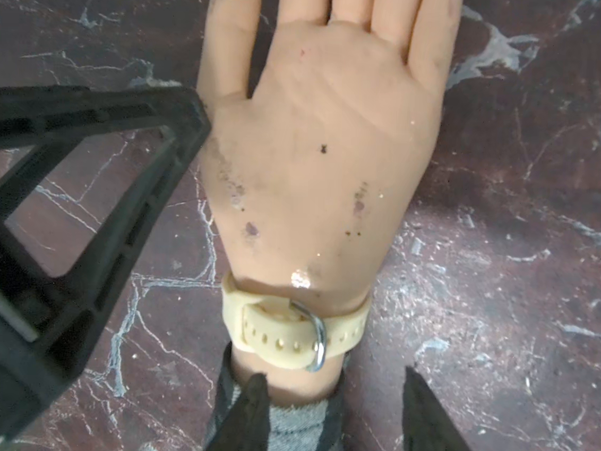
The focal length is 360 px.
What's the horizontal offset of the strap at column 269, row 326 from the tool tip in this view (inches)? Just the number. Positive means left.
+0.9
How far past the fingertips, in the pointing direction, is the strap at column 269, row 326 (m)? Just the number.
0.025
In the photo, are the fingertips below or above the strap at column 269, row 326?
below
